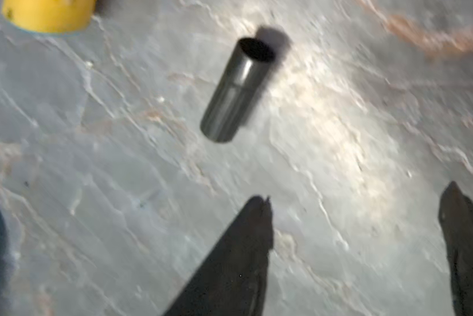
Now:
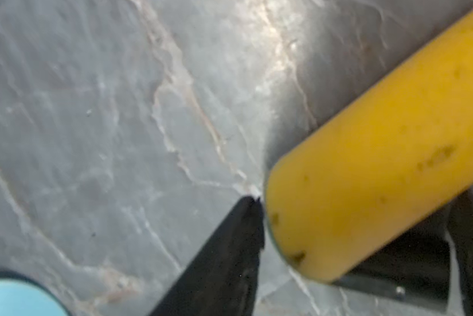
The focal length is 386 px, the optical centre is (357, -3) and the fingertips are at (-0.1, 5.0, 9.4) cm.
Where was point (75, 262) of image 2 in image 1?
out of view
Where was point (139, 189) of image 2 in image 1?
out of view
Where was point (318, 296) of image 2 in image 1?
[107, 101]
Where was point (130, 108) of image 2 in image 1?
out of view
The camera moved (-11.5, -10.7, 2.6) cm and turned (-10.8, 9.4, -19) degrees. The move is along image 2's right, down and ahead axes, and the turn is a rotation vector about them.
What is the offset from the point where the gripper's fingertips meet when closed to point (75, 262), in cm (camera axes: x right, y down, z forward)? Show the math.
In image 1: out of view, so can't triangulate
Depth by eye ≈ 11.9 cm
Right of the camera ≈ -8.7 cm
Down from the camera ≈ 7.7 cm
Offset = (right, down, depth) - fingertips = (-8.7, 7.7, 11.9) - (-0.1, 5.0, 9.4) = (-8.6, 2.7, 2.5) cm
Would closing now pinch that exact spot? no
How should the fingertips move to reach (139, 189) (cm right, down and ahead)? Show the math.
In image 1: out of view, so can't triangulate
Depth by eye ≈ 10.8 cm
Right of the camera ≈ -6.1 cm
Down from the camera ≈ 5.0 cm
Offset = (right, down, depth) - fingertips = (-6.1, 5.0, 10.8) - (-0.1, 5.0, 9.4) = (-6.0, 0.0, 1.4) cm
Would closing now pinch that exact spot? no
